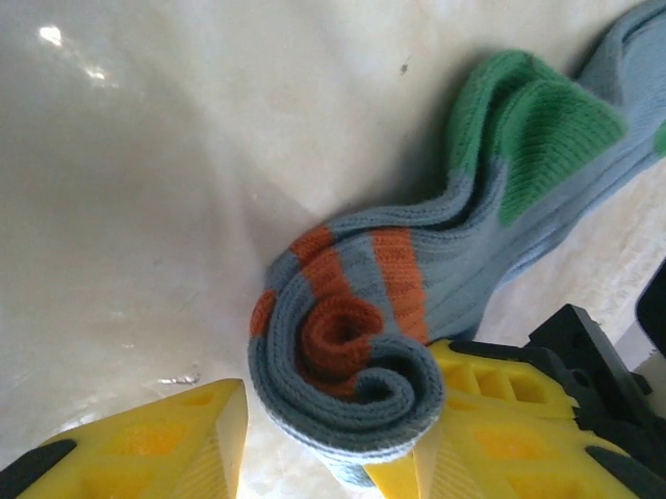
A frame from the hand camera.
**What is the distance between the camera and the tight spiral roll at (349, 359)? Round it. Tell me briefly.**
Looks like 3 inches.

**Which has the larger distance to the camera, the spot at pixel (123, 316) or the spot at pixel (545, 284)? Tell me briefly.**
The spot at pixel (545, 284) is farther.

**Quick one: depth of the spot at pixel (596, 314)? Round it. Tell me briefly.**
Somewhere near 15 inches.

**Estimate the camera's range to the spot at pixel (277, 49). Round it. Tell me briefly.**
It's about 3 inches away.

